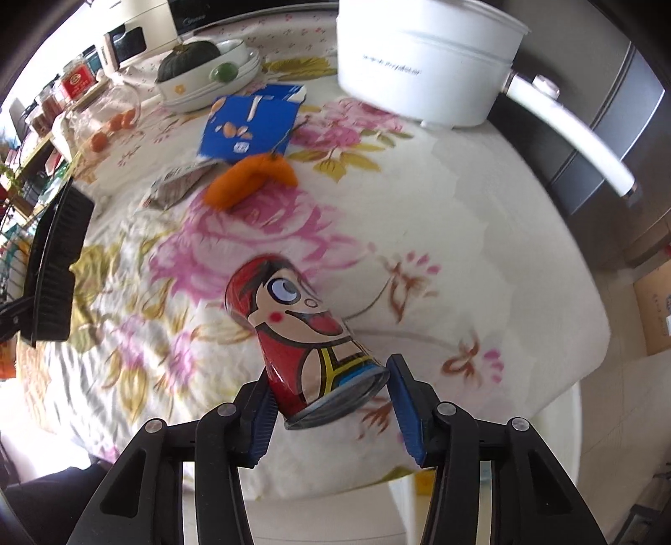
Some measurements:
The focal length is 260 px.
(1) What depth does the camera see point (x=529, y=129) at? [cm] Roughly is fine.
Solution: 30 cm
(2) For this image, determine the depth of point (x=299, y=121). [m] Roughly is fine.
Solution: 0.24 m
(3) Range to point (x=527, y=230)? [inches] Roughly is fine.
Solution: 8 in
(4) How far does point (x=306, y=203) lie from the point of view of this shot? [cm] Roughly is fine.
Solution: 20 cm
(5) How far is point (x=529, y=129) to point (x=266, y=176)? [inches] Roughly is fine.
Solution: 18 in
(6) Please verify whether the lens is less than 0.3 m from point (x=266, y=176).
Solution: Yes
